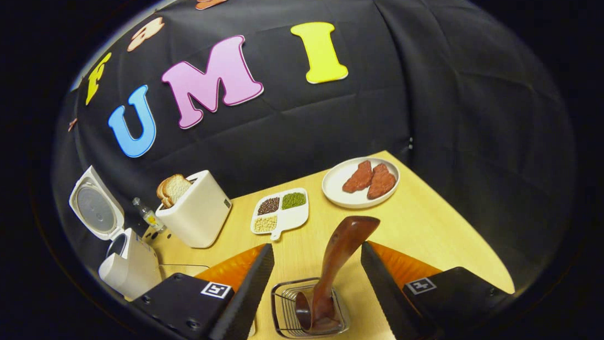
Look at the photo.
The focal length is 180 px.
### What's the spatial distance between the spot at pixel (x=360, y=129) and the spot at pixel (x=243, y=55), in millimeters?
around 545 millimetres

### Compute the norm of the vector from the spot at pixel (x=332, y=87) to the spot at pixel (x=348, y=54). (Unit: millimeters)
around 175 millimetres

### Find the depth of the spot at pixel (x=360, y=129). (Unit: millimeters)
around 646 millimetres

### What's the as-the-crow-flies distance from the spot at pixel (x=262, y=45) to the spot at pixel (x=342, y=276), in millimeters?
around 746 millimetres

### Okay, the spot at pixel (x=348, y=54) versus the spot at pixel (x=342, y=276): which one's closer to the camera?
the spot at pixel (x=342, y=276)

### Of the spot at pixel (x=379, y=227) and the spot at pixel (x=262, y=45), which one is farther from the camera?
the spot at pixel (x=262, y=45)

